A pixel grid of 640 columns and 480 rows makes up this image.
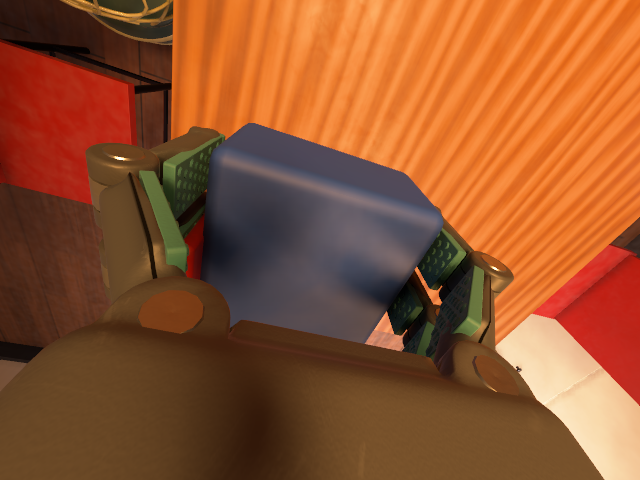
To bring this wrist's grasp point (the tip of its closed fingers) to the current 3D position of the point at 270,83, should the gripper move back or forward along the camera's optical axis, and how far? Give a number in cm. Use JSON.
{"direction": "forward", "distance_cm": 33.6}

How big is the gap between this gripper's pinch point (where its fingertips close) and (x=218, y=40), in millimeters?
470

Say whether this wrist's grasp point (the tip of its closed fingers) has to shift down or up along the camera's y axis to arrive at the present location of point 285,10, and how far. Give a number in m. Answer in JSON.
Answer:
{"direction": "up", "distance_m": 0.354}

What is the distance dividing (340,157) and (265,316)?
8.2 cm

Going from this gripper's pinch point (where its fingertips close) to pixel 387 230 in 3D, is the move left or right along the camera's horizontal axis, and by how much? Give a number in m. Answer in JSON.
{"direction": "right", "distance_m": 0.030}

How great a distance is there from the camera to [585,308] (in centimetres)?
126.3

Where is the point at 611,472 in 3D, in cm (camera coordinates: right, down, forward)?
(156.2, 124.6, 139.0)

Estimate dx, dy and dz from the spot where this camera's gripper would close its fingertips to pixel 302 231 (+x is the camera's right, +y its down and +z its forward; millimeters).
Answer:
(-2, 6, -31)

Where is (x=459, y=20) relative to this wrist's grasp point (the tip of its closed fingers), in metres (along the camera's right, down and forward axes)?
(0.232, -0.348, 0.294)

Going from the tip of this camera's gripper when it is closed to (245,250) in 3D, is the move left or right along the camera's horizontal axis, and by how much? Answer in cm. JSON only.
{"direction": "left", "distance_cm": 2.5}

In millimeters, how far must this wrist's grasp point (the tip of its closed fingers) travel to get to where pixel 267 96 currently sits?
440

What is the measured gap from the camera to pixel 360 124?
1.657 ft

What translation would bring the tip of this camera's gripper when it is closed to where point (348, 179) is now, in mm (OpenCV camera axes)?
(15, -13, -32)

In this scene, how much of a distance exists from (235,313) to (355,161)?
9.1 cm

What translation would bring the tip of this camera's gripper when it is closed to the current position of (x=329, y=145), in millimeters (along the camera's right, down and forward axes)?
(24, -182, 397)

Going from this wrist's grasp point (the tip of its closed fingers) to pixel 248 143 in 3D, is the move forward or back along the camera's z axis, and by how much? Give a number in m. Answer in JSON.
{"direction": "back", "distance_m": 0.035}

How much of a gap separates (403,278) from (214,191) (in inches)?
3.25

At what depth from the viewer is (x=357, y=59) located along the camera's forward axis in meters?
0.448

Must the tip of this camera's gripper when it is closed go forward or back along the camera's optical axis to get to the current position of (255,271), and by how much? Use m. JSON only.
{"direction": "back", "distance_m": 0.021}

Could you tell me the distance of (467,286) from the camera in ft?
0.258
